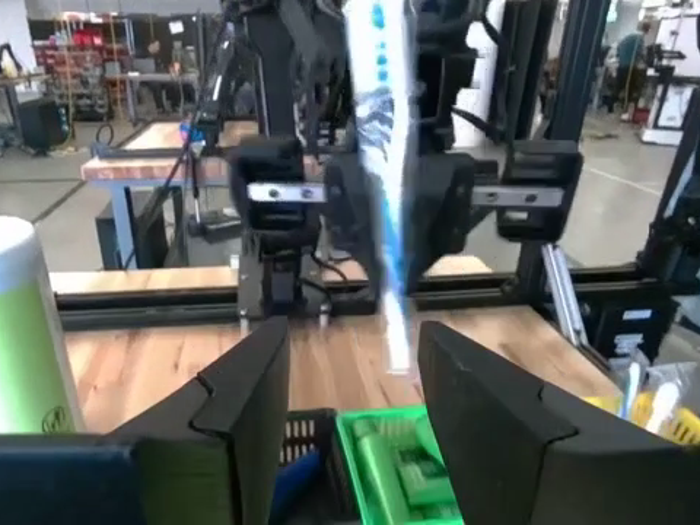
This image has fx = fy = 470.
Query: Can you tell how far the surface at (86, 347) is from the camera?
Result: approximately 576 millimeters
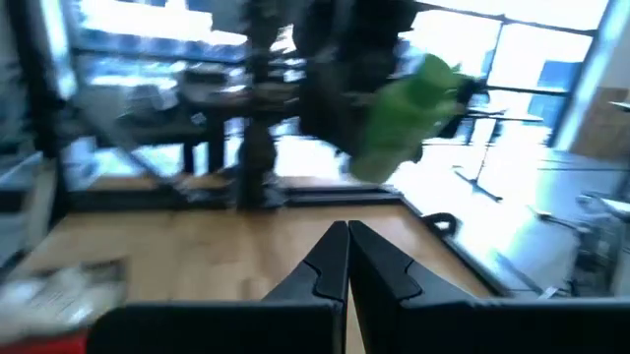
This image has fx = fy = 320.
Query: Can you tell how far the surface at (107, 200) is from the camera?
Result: approximately 620 millimeters
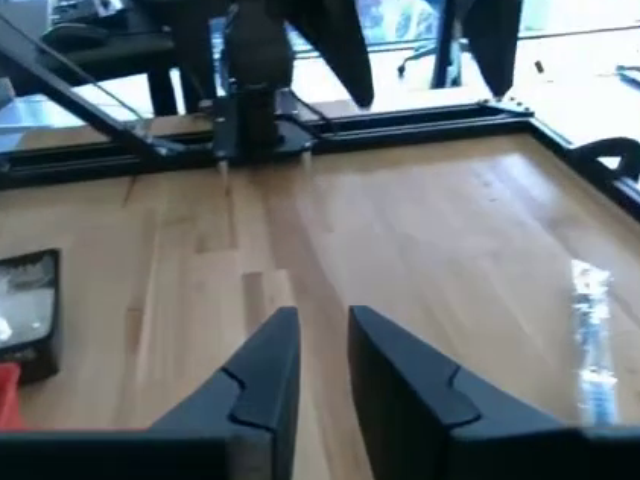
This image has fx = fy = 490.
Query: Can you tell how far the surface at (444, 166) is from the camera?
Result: approximately 617 millimeters
